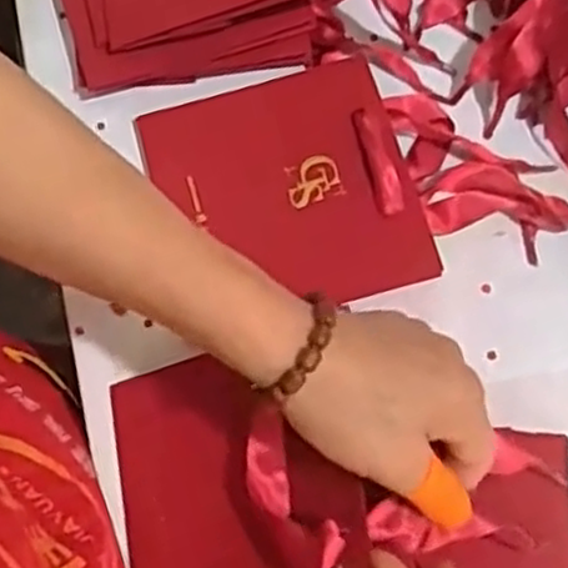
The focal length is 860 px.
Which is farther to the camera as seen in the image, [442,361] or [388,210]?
[388,210]

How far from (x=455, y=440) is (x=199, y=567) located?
0.481ft

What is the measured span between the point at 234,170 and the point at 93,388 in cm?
14.3

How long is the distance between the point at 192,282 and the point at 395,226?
0.598ft

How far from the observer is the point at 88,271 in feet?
1.01

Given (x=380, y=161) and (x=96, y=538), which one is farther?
(x=380, y=161)

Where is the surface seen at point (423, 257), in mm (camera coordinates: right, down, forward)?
(74, -14, 459)

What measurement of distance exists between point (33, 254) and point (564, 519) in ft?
0.91

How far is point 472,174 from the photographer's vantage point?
0.49 meters

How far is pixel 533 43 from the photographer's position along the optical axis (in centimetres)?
48.6

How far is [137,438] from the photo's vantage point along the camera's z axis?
0.44 metres

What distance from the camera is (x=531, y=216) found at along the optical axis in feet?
1.59

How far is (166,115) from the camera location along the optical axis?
0.50 metres

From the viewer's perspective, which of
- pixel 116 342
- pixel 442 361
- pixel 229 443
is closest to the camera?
pixel 442 361

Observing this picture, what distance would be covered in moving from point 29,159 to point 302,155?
0.22 metres

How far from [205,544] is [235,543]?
0.052 ft

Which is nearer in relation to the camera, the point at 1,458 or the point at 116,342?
the point at 1,458

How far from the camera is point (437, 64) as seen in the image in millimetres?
518

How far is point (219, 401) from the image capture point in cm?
42.4

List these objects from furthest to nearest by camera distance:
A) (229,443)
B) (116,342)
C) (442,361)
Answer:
1. (116,342)
2. (229,443)
3. (442,361)

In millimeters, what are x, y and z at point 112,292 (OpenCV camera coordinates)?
(-63, 3, 312)

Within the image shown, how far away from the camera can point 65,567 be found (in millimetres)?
326

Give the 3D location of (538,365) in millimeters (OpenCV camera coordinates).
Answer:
(135, 43, 464)
